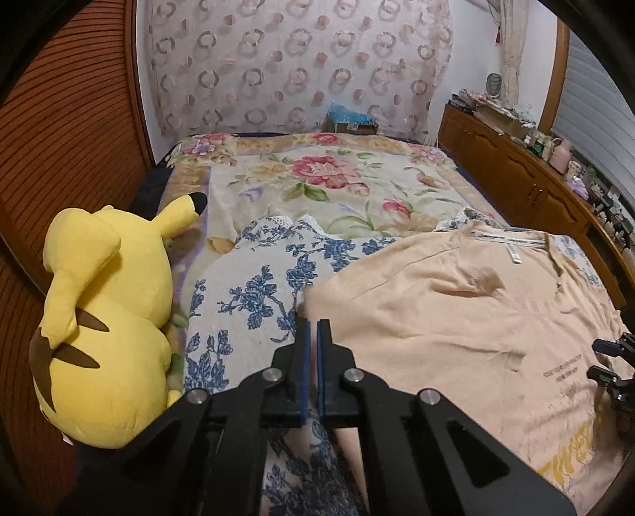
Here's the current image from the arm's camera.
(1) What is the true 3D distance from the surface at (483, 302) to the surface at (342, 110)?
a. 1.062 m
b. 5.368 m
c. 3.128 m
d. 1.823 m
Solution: d
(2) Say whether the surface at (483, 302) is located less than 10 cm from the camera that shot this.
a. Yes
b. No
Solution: b
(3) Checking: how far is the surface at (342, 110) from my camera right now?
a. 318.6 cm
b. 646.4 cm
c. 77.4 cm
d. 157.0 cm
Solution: d
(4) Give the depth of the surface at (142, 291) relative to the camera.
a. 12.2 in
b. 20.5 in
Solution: a
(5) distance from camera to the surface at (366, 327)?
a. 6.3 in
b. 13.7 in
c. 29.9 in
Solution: a
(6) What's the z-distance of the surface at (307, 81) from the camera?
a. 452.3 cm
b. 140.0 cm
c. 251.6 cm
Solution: b
